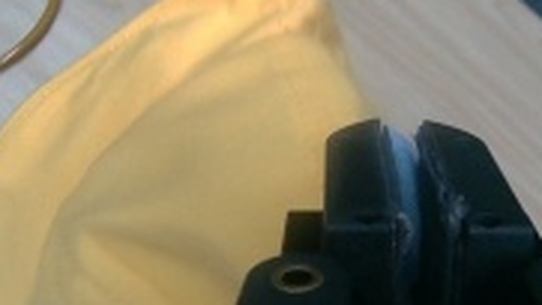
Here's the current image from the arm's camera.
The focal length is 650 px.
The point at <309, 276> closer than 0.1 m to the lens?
yes
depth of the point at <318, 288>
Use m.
0.071
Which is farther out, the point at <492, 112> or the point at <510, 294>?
point at <492, 112>
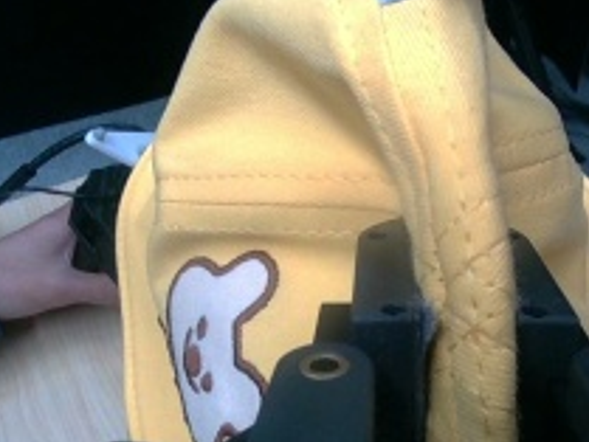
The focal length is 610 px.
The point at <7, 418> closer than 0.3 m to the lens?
no
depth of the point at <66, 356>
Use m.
0.459
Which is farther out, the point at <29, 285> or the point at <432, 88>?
point at <29, 285>
